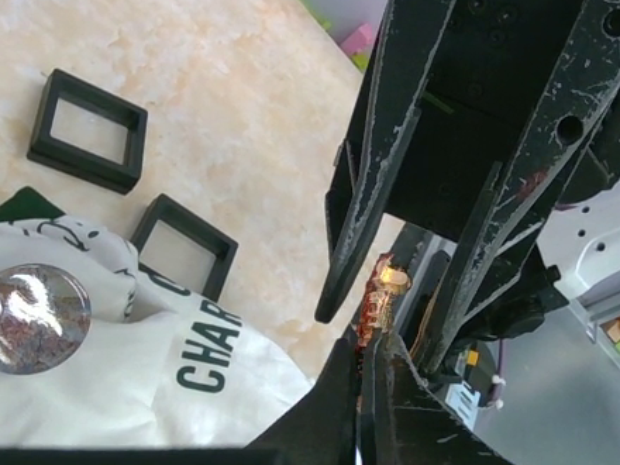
The distance between the lens and the surface at x=219, y=369 is 38.6 cm.
The photo places the surface at x=591, y=65 at a depth of 17.2 cm.
The surface at x=219, y=369 lies at a distance from the surface at x=496, y=305 of about 26.2 cm.
